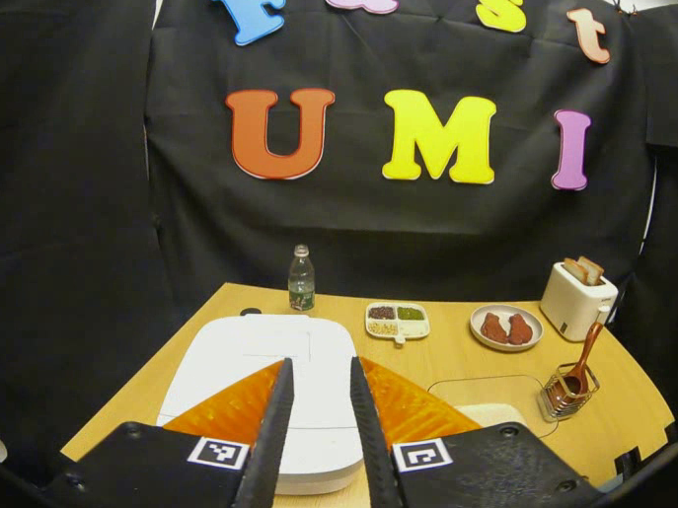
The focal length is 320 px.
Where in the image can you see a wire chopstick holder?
[566, 393]

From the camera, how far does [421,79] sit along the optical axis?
72.4 centimetres

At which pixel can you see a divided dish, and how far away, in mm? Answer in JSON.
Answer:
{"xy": [398, 321], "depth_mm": 700}

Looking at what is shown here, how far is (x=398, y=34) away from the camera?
2.186ft

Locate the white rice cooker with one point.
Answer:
[259, 349]

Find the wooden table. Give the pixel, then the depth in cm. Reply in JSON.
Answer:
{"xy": [456, 358], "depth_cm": 57.3}

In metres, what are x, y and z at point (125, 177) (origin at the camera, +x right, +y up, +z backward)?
(-0.597, 0.226, -0.709)

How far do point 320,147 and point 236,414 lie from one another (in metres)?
0.82

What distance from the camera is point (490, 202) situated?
841 millimetres

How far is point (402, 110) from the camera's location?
30.18 inches

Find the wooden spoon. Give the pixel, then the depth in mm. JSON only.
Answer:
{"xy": [584, 353], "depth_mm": 348}

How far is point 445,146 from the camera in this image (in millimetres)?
797

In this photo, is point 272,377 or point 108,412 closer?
point 272,377

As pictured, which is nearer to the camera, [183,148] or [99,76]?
[99,76]

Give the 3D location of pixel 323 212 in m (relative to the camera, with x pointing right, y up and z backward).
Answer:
(-0.044, 0.130, -0.870)

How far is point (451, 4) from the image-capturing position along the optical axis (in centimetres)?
59.7

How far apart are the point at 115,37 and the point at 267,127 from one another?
582 mm

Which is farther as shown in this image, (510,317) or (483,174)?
(483,174)

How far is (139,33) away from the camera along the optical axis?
21.95 inches

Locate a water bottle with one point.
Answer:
[301,279]

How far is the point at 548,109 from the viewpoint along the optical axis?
70.6cm

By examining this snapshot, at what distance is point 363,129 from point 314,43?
0.33 meters

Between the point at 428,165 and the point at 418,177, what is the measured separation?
1.88 inches
